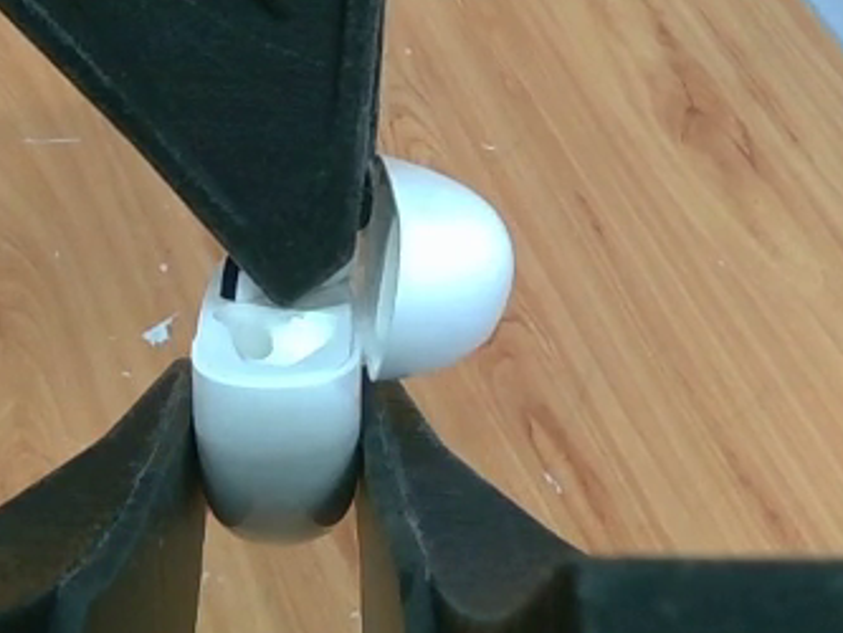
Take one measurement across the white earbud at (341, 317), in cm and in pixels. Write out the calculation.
Physical size ≈ 4.6 cm
Opposite edges: (205, 481), (453, 183)
Size in pixels = sqrt((453 - 205)^2 + (481 - 183)^2) = 388 px
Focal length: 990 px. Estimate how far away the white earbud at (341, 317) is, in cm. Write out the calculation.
Distance = focal length * physical size / size in pixels = 990 * 4.6 / 388 = 11.7 cm
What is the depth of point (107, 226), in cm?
37.9
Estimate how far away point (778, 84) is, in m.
0.572
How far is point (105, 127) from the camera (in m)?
0.404
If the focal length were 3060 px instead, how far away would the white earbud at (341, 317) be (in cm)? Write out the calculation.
Distance = focal length * physical size / size in pixels = 3060 * 4.6 / 388 = 36.3 cm
